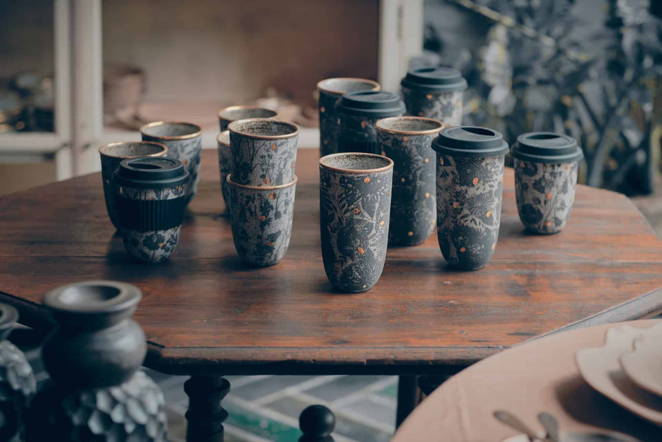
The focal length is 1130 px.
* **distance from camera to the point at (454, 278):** 4.5 feet
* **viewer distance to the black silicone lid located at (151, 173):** 4.4 feet
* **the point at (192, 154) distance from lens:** 5.0 feet
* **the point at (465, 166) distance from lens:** 4.4 feet
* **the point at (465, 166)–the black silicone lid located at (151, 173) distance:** 1.2 feet
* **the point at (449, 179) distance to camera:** 4.5 feet
